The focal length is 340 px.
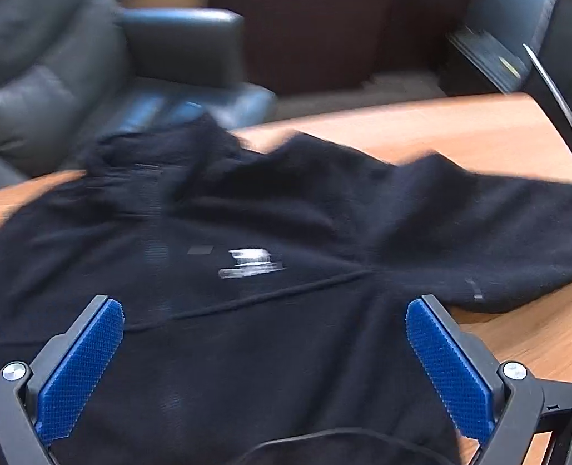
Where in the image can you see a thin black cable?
(307, 437)

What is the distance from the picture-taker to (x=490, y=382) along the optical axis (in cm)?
6.7

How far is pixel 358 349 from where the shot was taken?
0.307 metres

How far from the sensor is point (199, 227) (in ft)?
1.213

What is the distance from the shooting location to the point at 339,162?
1.315 ft

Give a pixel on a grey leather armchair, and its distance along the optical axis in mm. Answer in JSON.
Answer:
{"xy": [4, 44], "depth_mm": 529}

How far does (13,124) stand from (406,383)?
90.8 centimetres

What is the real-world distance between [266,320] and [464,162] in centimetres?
35.7

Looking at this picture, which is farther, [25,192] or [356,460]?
[25,192]

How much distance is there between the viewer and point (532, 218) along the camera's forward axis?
394 mm

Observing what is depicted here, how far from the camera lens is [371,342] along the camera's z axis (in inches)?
12.18

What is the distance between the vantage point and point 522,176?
0.430m

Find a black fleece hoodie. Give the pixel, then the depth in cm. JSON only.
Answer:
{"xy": [260, 233], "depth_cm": 36.9}

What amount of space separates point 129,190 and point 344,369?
310mm

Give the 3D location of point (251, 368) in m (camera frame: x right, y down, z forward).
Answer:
(-0.031, 0.127, 0.300)

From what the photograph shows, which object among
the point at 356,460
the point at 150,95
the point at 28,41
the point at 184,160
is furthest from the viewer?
the point at 150,95

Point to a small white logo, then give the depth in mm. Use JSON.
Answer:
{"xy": [252, 264], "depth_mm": 352}

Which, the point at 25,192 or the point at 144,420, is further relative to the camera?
the point at 25,192

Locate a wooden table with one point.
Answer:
(560,334)

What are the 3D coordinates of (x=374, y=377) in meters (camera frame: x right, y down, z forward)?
(0.083, 0.136, 0.295)

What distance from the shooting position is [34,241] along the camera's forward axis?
35.8 cm

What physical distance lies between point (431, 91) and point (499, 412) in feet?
5.881
